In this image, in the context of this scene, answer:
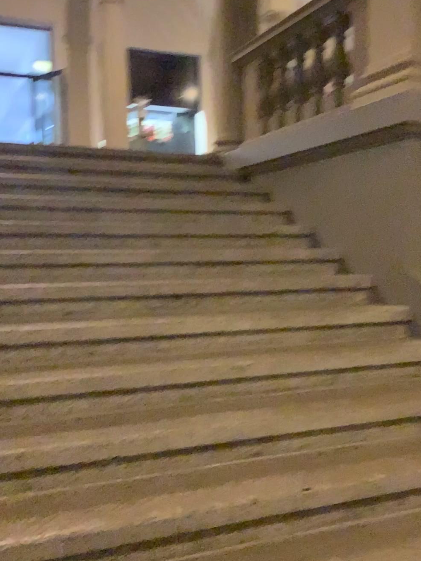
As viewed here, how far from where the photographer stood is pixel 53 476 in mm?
2226

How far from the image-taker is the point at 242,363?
2.94 m

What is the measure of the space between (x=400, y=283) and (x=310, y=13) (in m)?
2.28

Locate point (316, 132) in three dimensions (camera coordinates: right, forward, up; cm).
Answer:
(64, 408, 88)

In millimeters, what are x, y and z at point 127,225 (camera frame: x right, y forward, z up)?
(-485, 4053, 321)

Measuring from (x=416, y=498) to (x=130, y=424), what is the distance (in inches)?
41.6

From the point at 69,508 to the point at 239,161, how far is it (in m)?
3.37

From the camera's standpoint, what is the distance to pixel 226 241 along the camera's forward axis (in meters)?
4.06

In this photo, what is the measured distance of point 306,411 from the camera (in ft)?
8.74

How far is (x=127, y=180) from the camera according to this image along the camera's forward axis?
4.87 m

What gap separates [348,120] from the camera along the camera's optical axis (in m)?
3.75

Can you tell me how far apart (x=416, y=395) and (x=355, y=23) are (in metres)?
2.45

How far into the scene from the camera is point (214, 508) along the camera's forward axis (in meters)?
2.10

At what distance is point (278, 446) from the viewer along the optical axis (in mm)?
2490

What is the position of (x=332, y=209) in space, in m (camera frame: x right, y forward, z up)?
(0.73, 4.08, 0.42)

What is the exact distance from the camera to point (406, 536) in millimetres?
2121
